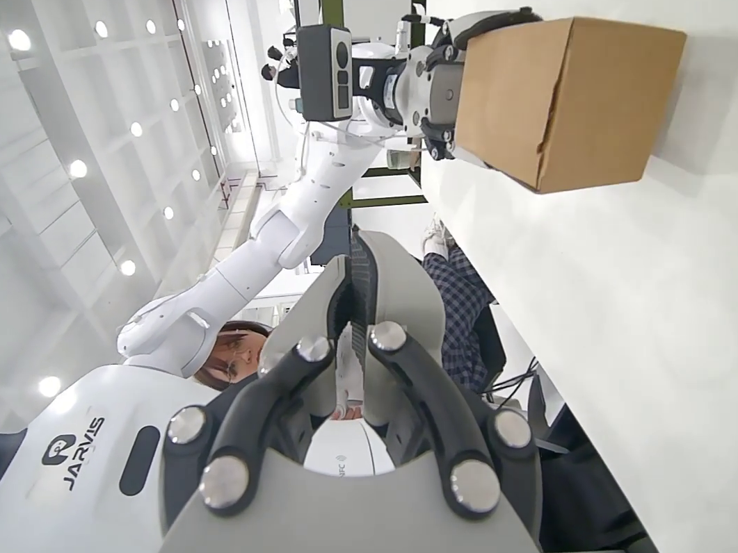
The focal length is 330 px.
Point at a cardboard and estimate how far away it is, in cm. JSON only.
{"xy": [560, 106], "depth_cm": 15.9}
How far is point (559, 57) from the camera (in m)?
0.151
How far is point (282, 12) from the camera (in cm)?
493.9
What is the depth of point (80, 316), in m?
3.664
